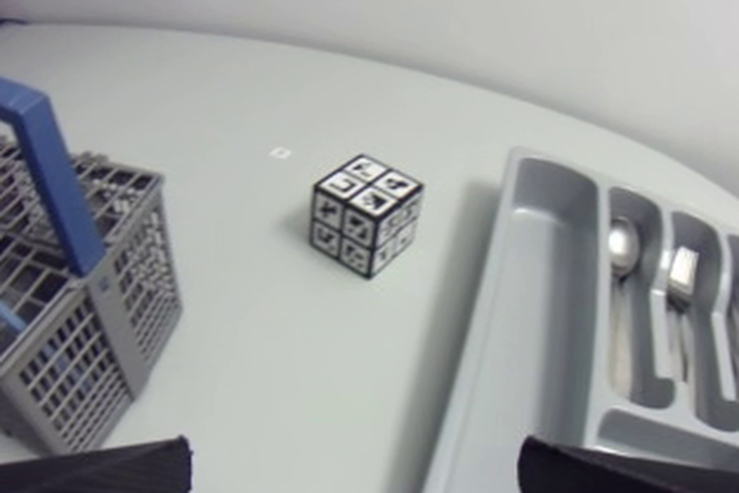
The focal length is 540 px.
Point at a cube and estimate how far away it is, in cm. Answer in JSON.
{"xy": [364, 211], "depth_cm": 37.0}
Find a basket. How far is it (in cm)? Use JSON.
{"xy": [8, 272], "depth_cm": 24.0}
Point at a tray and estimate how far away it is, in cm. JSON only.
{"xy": [513, 392], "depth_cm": 35.4}
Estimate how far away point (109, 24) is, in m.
0.75
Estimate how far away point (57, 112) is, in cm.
54.9
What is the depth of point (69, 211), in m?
0.21
